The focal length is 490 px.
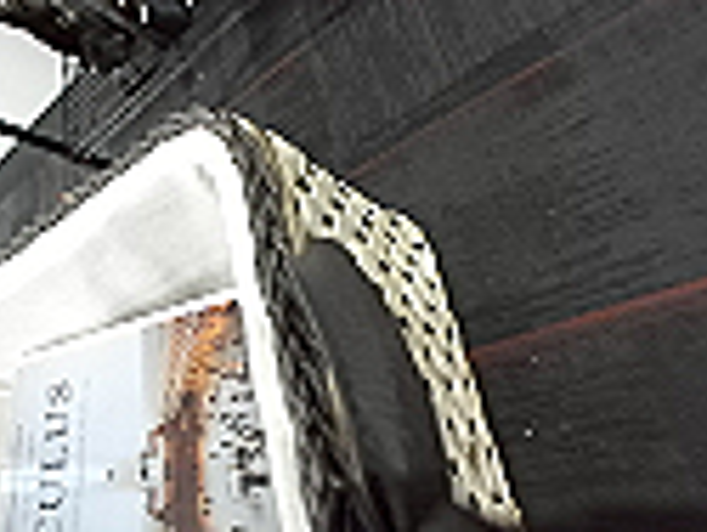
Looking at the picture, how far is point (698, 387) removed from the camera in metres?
0.522

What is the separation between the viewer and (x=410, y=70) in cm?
77.2

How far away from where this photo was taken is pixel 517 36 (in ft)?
2.261

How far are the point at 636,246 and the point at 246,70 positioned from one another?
2.504ft

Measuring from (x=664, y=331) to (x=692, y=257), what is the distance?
8.1 centimetres

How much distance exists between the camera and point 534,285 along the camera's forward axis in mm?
620

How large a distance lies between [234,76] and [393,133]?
0.423 m

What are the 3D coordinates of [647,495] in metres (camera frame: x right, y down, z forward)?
(0.293, 0.231, 0.524)

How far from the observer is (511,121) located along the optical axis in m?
0.672

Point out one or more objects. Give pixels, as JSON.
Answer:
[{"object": "white printed box", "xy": [127, 438]}]

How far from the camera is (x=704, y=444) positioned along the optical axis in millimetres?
511

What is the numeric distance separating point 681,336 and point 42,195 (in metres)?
1.544

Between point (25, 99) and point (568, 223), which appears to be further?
point (25, 99)

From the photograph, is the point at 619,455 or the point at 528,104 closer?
the point at 619,455

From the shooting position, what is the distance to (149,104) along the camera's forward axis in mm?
1161

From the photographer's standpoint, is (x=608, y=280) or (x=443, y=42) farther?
(x=443, y=42)

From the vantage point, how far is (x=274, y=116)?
3.001 feet

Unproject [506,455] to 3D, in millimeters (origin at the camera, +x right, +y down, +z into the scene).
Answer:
(178, 224, 600)
